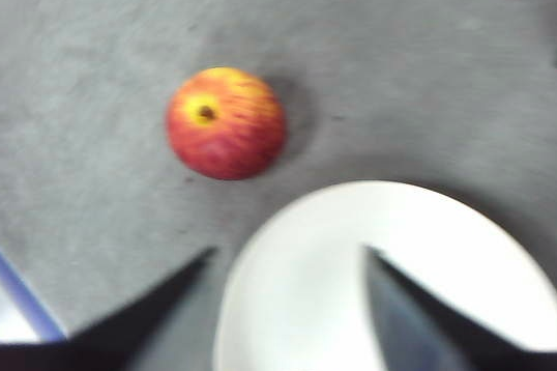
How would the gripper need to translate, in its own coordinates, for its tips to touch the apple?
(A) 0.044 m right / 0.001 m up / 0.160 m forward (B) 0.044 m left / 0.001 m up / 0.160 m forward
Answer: B
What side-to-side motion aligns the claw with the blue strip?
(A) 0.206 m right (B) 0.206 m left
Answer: B
